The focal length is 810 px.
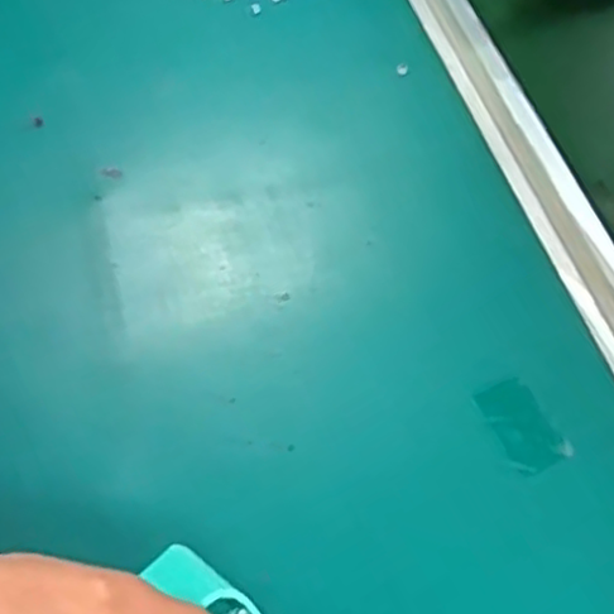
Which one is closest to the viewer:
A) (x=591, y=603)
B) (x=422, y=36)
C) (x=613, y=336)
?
(x=591, y=603)

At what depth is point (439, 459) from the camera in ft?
1.094

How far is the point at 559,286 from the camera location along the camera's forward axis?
37.4cm

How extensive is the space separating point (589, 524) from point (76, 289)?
23.5cm

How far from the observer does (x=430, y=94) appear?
423mm

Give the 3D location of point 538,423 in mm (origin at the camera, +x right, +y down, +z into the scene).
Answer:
(96, 48, 339)

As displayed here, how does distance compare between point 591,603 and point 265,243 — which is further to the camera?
point 265,243

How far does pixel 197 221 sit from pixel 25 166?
9.7cm

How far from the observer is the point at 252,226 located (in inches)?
14.68

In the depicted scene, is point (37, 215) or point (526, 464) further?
point (37, 215)

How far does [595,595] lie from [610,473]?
4.7 centimetres

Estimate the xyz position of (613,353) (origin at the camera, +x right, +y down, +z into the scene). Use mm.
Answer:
(135, 20, 358)

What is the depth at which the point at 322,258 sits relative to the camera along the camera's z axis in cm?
37.0

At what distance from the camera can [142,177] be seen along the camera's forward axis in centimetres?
38.6

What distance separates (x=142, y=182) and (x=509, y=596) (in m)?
0.239

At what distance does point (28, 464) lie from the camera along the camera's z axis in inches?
12.96

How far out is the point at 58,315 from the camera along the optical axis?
359 mm

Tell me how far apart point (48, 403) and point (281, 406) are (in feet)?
0.310

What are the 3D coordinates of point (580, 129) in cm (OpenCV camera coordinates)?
(14.7, -9.6, 42.8)

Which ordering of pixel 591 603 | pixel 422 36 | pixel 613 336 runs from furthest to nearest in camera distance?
pixel 422 36 → pixel 613 336 → pixel 591 603

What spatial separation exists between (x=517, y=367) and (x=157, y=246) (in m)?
0.167

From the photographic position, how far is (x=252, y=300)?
0.359m
